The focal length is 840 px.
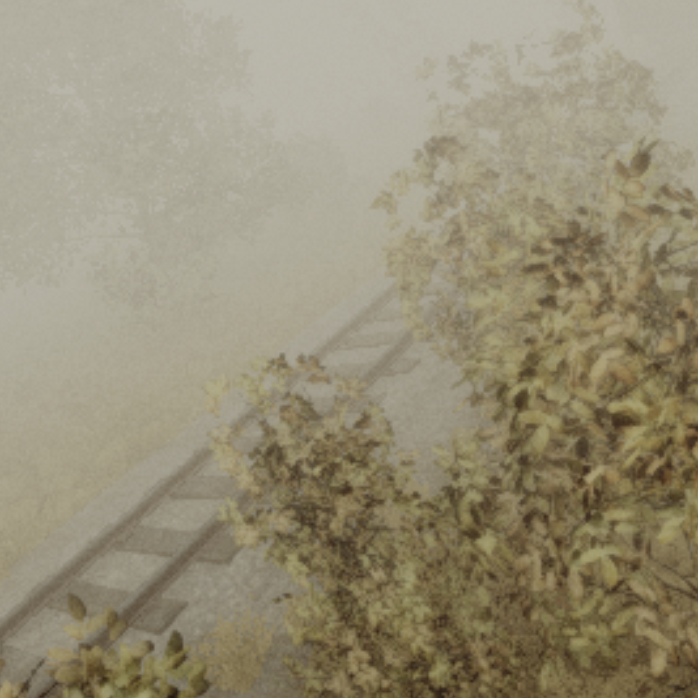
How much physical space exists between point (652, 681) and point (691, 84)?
2165 centimetres

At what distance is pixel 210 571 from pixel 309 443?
3139mm

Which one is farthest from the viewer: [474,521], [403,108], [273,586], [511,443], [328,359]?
[403,108]

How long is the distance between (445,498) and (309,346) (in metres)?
8.68

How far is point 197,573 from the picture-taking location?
30.3 feet

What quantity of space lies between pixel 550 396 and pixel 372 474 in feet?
4.34

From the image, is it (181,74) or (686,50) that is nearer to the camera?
(181,74)

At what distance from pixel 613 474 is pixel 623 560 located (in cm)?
140

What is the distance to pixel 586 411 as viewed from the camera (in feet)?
17.3

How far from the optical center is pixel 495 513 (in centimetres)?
664

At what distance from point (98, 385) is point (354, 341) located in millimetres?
6748

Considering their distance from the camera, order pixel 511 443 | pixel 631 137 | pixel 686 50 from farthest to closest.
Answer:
1. pixel 686 50
2. pixel 631 137
3. pixel 511 443

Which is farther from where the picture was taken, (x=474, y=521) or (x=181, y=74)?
(x=181, y=74)

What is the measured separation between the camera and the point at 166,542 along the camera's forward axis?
1000cm

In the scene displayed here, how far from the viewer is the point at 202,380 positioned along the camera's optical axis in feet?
54.1

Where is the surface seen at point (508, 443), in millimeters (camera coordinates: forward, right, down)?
(6140, 1044, 590)

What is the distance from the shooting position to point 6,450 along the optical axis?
52.7 ft

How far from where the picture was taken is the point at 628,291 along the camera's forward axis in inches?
213

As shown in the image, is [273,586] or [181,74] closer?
[273,586]

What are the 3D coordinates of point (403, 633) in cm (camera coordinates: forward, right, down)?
(601, 30, 182)

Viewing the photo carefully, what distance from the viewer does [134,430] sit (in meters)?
15.0

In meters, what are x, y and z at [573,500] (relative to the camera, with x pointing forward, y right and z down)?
(6.03, 1.43, 0.94)
